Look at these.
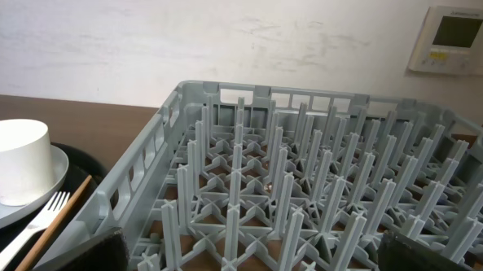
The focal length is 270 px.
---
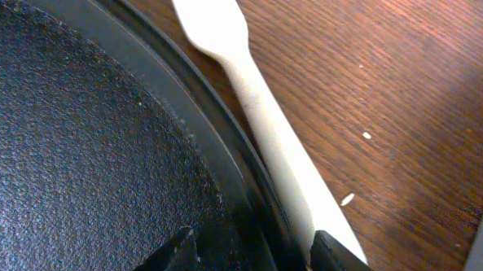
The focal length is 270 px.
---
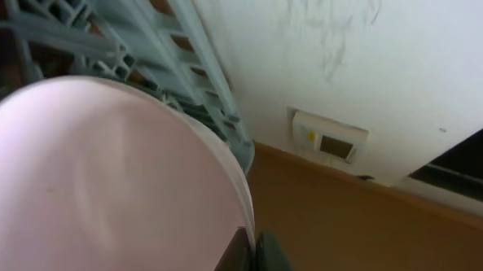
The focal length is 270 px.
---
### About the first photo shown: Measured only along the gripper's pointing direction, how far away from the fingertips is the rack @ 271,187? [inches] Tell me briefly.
For the fingertips to be even with the rack @ 271,187, the arm must advance 9.1 inches.

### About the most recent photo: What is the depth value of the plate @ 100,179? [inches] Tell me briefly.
The plate @ 100,179 sits 5.2 inches from the camera.

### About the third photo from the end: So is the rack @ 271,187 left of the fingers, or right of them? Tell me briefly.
Relative to my fingers, the rack @ 271,187 is on my right.

